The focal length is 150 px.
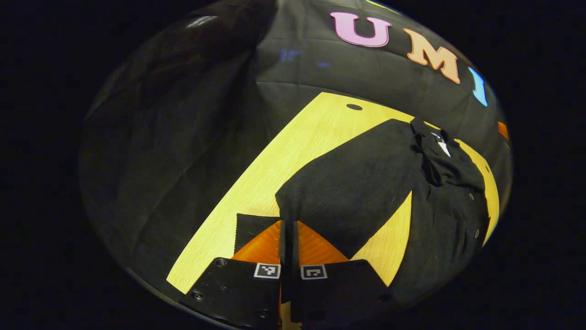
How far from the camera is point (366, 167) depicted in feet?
0.615

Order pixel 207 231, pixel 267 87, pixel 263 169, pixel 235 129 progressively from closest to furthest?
pixel 207 231 < pixel 263 169 < pixel 235 129 < pixel 267 87

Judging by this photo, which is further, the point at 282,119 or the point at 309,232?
the point at 282,119

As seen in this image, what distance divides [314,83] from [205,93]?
1.698 feet

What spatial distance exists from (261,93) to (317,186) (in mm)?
745

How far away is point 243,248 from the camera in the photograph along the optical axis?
78 millimetres

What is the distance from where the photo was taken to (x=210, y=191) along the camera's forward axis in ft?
1.510

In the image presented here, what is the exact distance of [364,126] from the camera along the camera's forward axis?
0.960 ft

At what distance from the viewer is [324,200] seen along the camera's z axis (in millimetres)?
150

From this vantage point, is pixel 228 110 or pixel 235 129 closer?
pixel 228 110

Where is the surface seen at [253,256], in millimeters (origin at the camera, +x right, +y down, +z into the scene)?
(-24, 62, 70)

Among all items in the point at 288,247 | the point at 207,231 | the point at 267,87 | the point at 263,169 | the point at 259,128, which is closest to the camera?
the point at 288,247

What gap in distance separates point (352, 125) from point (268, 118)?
0.630 metres

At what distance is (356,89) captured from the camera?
21.69 inches

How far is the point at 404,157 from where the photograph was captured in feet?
0.670

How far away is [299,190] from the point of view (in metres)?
0.160

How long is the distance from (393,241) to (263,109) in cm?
85.4

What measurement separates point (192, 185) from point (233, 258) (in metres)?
0.418

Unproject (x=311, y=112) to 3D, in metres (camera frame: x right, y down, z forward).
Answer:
(0.046, -0.150, 0.330)

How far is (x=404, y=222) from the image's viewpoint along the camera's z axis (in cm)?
12.2

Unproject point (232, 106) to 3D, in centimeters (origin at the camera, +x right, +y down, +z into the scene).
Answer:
(-24.6, -28.1, 50.6)

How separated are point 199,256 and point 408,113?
868 millimetres

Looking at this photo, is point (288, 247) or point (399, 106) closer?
point (288, 247)
